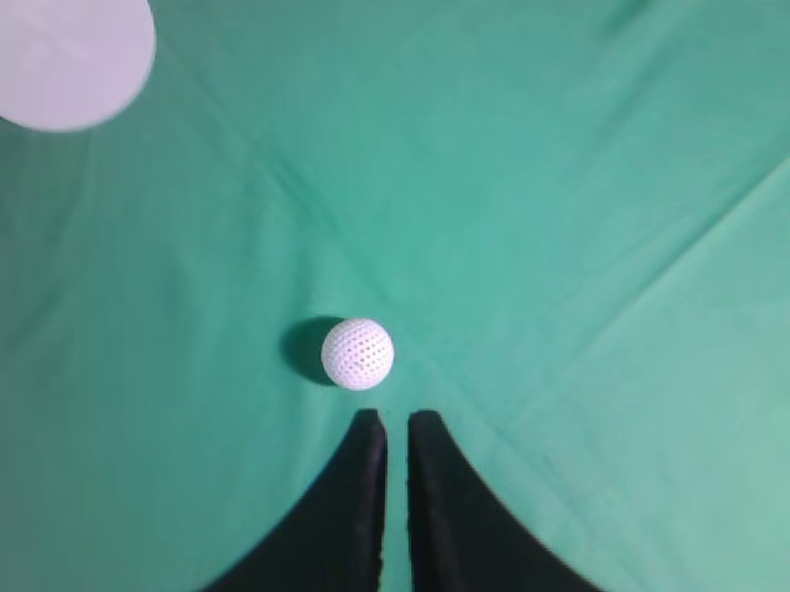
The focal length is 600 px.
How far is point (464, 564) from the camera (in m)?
0.07
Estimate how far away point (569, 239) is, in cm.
40.3
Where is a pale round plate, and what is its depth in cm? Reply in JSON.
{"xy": [75, 56], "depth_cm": 39.2}
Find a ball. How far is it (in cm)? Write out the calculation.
Location: (358, 352)
Edges: (321, 354), (393, 354)
Apparent span = 393 - 321 = 72 px
Actual span ≈ 4.2 cm
Depth = focal length · actual span / apparent span = 600 · 4.2 / 72 = 35.0 cm
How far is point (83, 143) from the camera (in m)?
0.39
